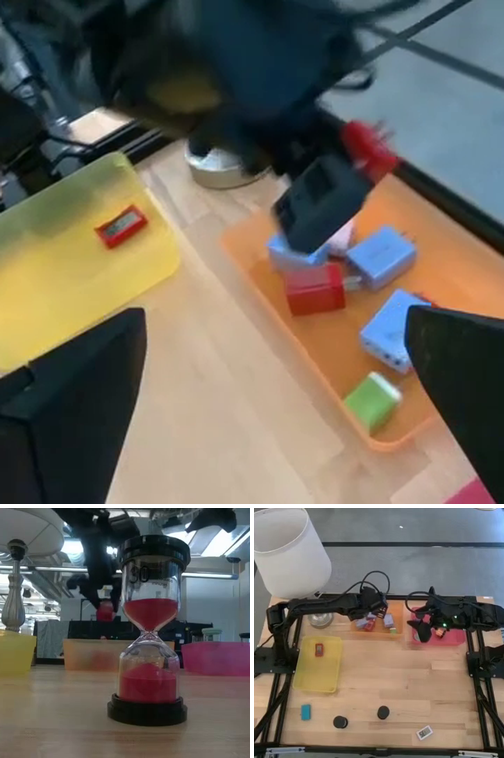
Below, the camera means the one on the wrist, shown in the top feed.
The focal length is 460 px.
[INFO] the red block @ (315,291) grasp width (cm): 5.5
[INFO] nearest to cam (the red block @ (315,291)|the green block @ (373,399)): green block
[INFO] the green block @ (373,399)–the orange tray @ (345,371) distance (cm): 5.1
[INFO] grip width for the green block @ (373,399) (cm): 4.2
